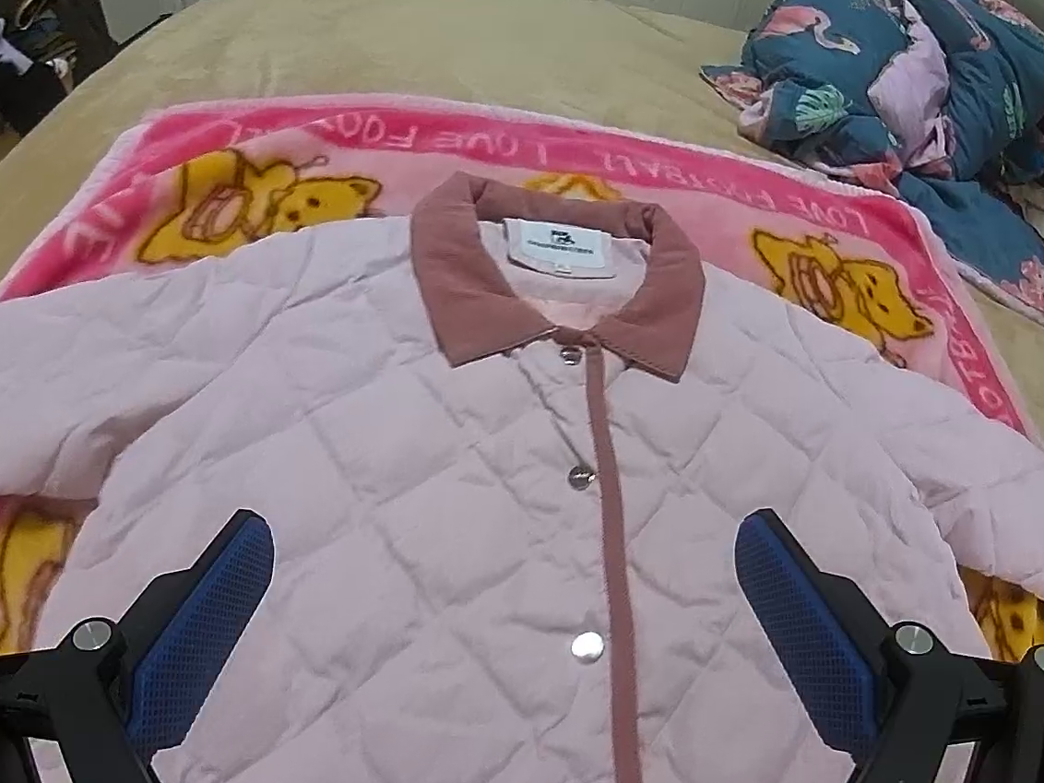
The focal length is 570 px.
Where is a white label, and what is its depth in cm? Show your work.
Location: (565, 251)
Edges: (509, 241), (611, 258)
Apparent size = √((611 − 509)² + (258 − 241)²) = 103 px
Real size ≈ 8.5 cm
Depth = focal length × real size / apparent size = 570 × 8.5 / 103 = 47.0 cm
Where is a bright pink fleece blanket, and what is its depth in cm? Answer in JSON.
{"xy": [202, 181], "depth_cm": 46.9}
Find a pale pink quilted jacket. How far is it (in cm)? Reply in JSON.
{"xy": [407, 772], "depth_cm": 19.4}
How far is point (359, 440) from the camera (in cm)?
31.1
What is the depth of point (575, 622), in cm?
25.6
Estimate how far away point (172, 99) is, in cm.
66.2
